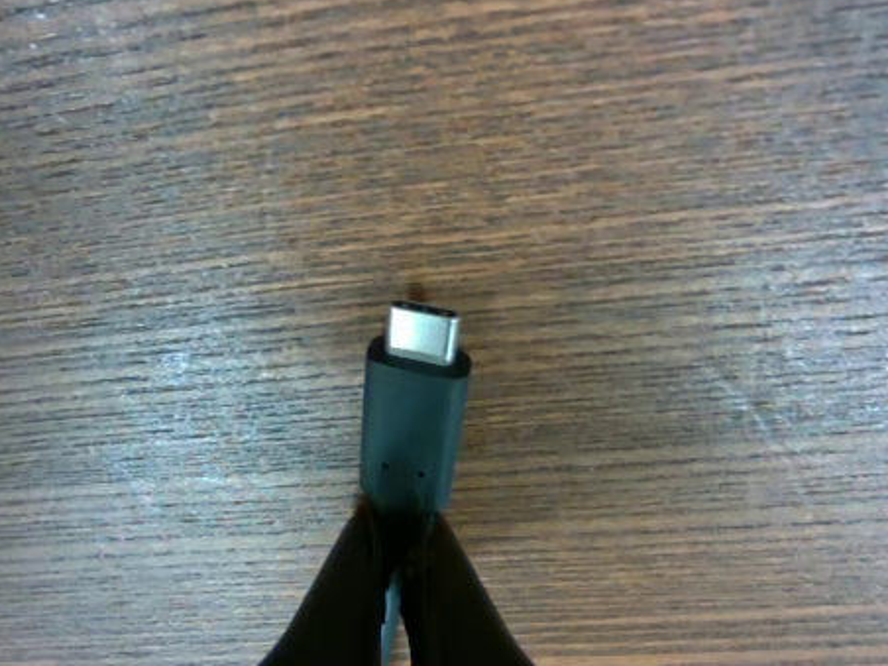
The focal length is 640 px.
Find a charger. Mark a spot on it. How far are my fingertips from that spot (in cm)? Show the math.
Where the fingertips would meet: pixel (397, 544), depth ~ 9.5 cm
Charger: pixel (419, 421), depth ~ 8.0 cm
Forward = object depth - fingertip depth = 8.0 - 9.5 = -1.5 cm
Right of the fingertips ~ 0.3 cm
Down from the fingertips ~ -2.1 cm
Total distance = sqrt(forward**2 + right**2 + down**2) = sqrt((-1.5)**2 + 0.3**2 + (-2.1)**2) = 2.6 cm
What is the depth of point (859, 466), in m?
0.08
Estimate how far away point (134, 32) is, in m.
0.06
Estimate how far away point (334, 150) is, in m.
0.07
